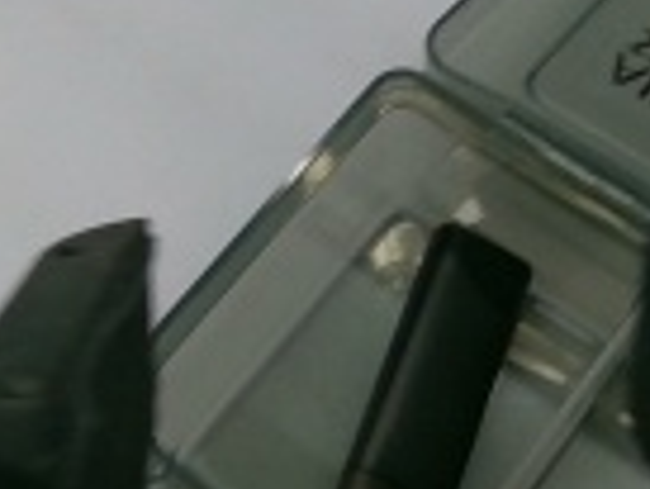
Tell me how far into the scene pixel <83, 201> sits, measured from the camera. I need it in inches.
7.6 in
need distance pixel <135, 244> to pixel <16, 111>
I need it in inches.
4.6 in
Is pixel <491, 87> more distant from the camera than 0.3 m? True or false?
false
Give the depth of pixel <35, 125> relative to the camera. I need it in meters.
0.200 m
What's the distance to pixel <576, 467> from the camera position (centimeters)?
16.4 cm
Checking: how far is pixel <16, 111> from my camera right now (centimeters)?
20.1 cm
